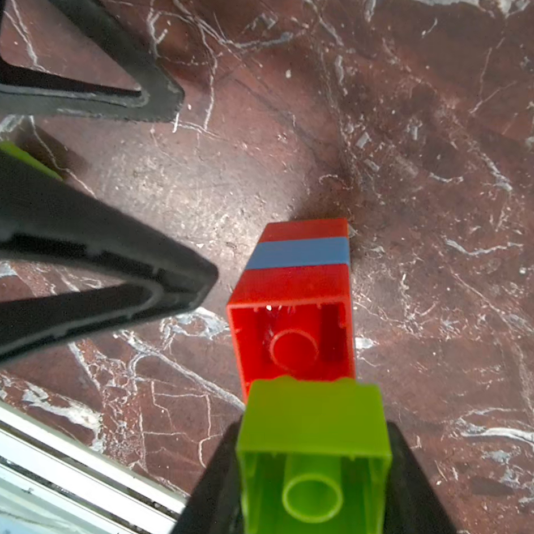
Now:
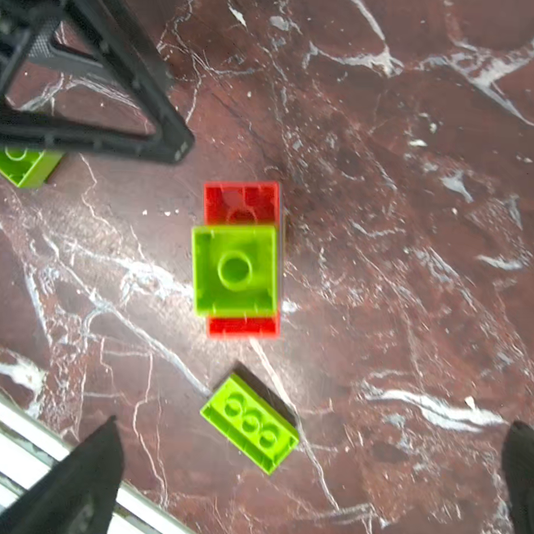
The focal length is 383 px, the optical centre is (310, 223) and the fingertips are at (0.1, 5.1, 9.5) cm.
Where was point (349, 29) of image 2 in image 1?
out of view
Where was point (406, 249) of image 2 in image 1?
[523, 268]
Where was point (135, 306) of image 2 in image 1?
[180, 348]
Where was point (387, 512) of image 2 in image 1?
out of view
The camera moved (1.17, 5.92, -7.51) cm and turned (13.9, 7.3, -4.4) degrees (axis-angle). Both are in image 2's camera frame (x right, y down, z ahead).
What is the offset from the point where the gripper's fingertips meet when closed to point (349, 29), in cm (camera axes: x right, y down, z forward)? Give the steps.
In image 1: out of view, so can't triangulate
Estimated depth ≈ 25.5 cm
Right of the camera ≈ 2.6 cm
Down from the camera ≈ -12.0 cm
Offset = (right, down, depth) - fingertips = (2.6, -12.0, 25.5) - (0.1, 5.1, 9.5) = (2.5, -17.1, 16.0) cm
Between the fingers? no
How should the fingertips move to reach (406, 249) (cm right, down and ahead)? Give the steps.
In image 1: (523, 268)
Lens distortion: small
With the camera's turn undone = (523, 268) rotated by (-13.9, -7.3, 4.4) degrees = (466, 376)
Shift in y = 376 - 249 = 127 px
Pixels from centre = 376 - 223 = 153 px
Depth = (focal length · move down - pixels from centre · move ahead) / shift = (383 · 5.92 - 153 · (-7.51)) / 127 = (2267.36 - (-1149.03)) / 127 = 3416.39 / 127 = 26.9 cm
Right of the camera = (x - centre x) · depth / focal length = (406 - 310) · 26.9 / 383 = 6.7 cm
Down from the camera = (y - centre y) · depth / focal length = (249 - 223) · 26.9 / 383 = 1.8 cm
Offset = (right, down, depth) - fingertips = (6.7, 1.8, 26.9) - (0.1, 5.1, 9.5) = (6.6, -3.3, 17.4) cm
Between the fingers? no
